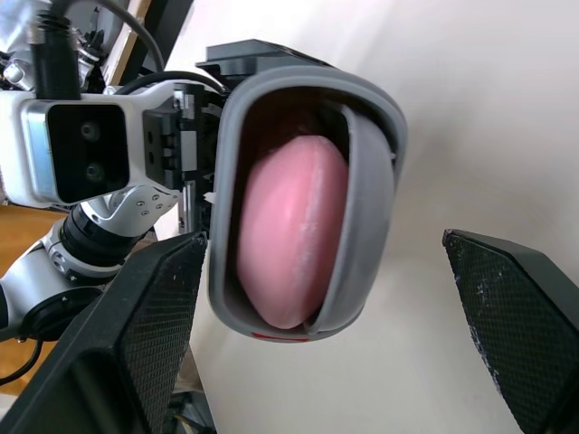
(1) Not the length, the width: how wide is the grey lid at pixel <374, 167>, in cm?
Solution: 4.1 centimetres.
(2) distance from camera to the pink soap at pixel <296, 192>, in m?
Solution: 0.074 metres.
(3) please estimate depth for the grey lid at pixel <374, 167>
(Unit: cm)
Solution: 7.7 centimetres.
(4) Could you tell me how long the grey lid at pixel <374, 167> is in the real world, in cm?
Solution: 6.6 centimetres.
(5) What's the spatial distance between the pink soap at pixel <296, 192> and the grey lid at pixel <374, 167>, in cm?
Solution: 1.8 centimetres.
